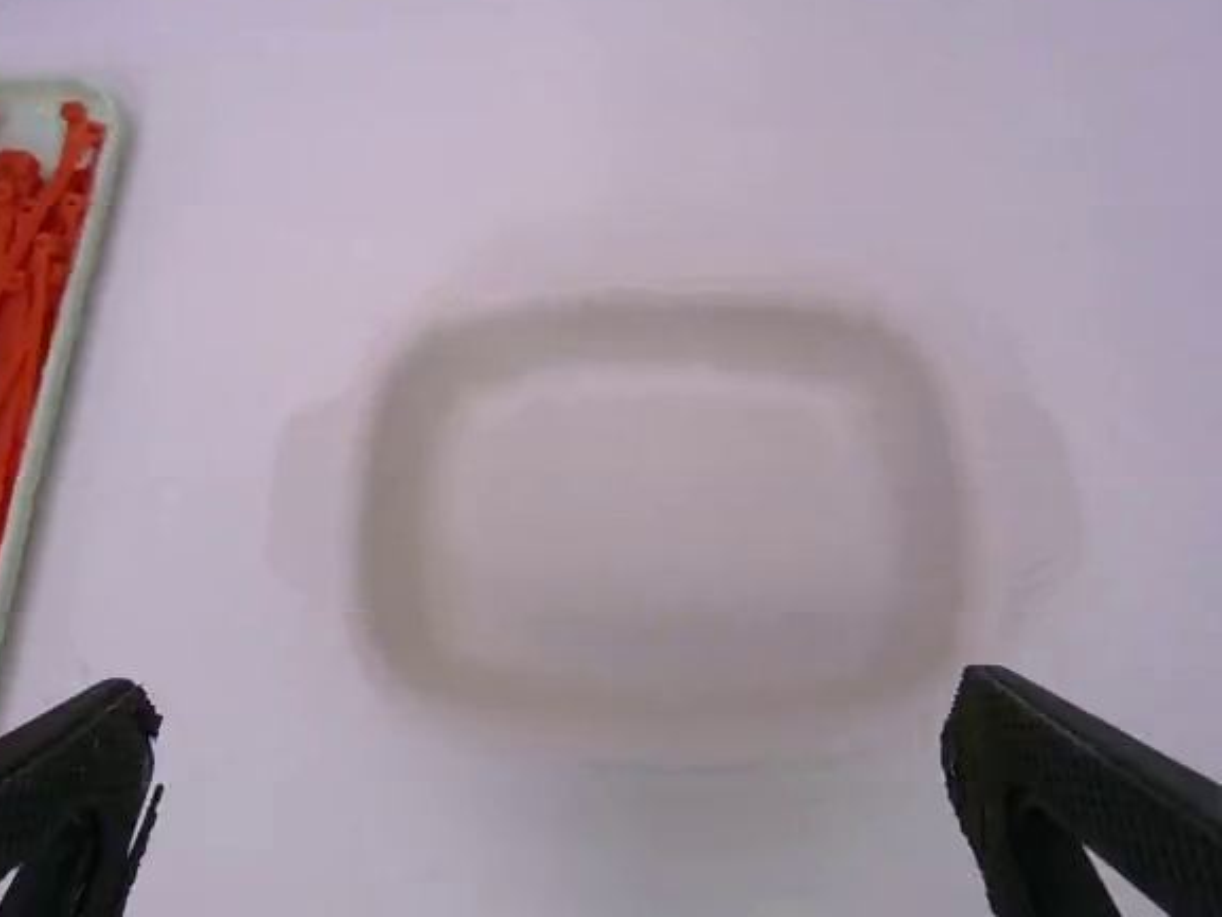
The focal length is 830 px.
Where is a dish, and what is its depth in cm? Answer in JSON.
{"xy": [663, 314], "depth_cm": 27.7}
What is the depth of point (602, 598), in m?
0.27
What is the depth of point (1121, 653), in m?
0.25
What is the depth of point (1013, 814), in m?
0.08
